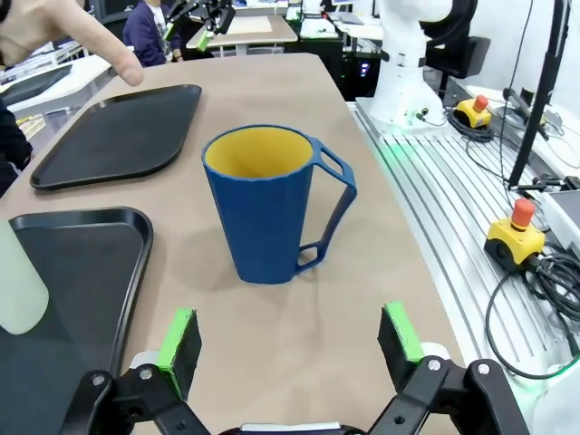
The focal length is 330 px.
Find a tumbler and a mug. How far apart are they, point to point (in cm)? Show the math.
Tumbler: pixel (18, 290), depth ~ 21.1 cm
Mug: pixel (267, 218), depth ~ 22.2 cm
Difference across the image ~ 23.0 cm
Depth difference = 22.2 - 21.1 = 1.1 cm
Distance = sqrt(difference across the image**2 + depth difference**2) = sqrt(23.0**2 + 1.1**2) = 23.0 cm
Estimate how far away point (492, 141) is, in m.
0.784
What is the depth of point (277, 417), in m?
0.196
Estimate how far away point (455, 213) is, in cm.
56.4
